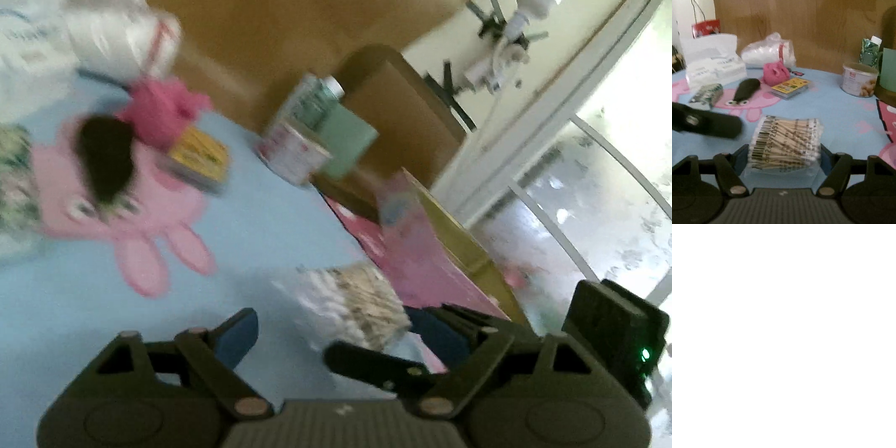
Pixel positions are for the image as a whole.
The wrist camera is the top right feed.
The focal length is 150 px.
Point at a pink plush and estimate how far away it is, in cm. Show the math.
Pixel: (776, 73)
Endpoints: (762, 77), (787, 68)
Size in pixels = √((787 − 762)² + (77 − 68)²) = 27 px
Real size ≈ 5.6 cm
Depth = focal length × real size / size in pixels = 150 × 5.6 / 27 = 31.1 cm
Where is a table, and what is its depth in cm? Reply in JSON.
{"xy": [836, 111], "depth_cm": 23.9}
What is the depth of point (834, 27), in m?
0.364
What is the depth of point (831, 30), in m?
0.373
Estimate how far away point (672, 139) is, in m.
0.200
